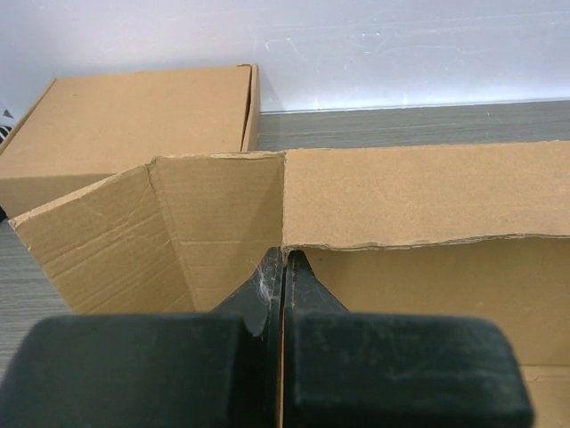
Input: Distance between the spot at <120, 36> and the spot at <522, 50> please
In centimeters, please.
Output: Around 49.1 centimetres
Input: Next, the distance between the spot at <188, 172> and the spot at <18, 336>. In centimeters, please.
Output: Around 25.4 centimetres
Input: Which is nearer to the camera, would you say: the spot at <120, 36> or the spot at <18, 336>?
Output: The spot at <18, 336>
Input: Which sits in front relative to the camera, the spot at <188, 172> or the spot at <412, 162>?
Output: The spot at <412, 162>
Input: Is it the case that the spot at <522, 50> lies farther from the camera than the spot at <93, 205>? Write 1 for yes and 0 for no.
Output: 1
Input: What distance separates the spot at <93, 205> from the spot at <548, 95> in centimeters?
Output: Around 55.4 centimetres
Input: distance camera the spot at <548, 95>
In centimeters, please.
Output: Around 46.0 centimetres
